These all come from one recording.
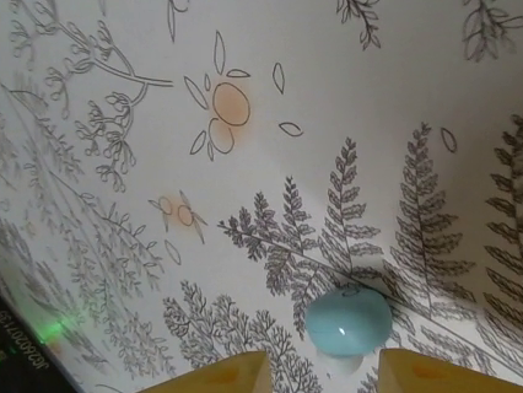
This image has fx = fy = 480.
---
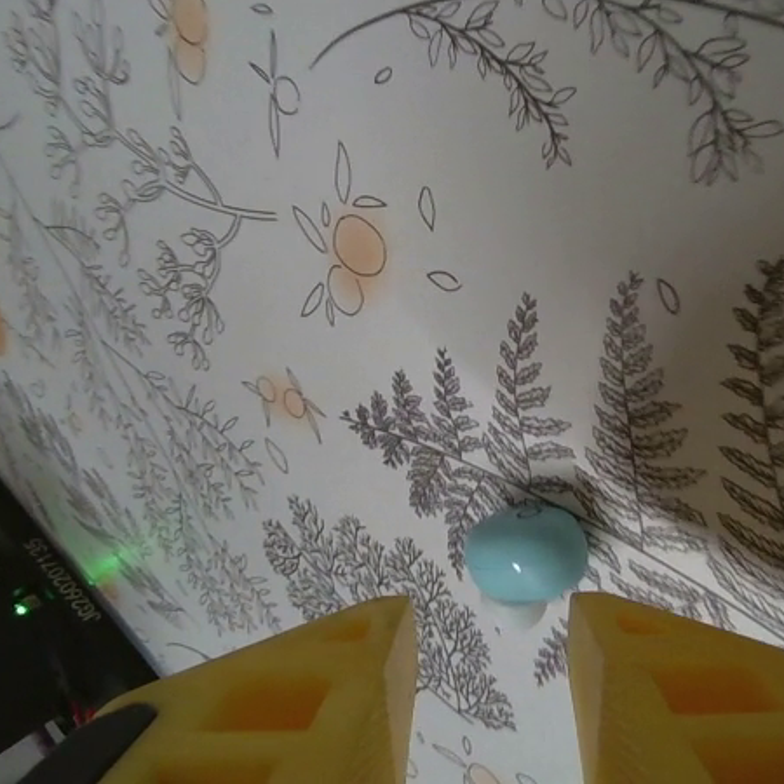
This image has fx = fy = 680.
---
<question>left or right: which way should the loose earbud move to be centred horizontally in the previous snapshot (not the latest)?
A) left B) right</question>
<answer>A)</answer>
